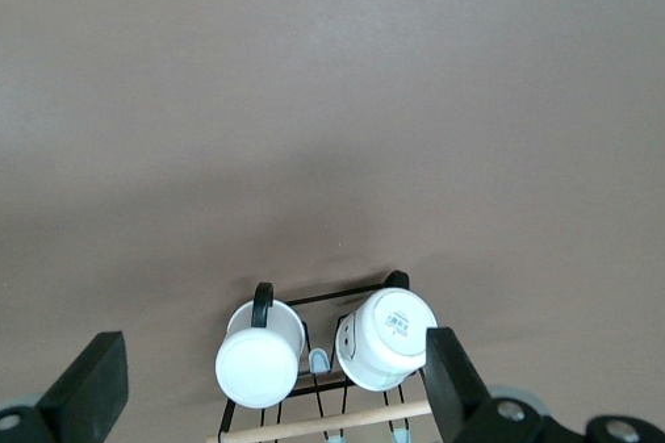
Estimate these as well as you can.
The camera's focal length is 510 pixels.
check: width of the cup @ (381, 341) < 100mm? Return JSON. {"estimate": true}
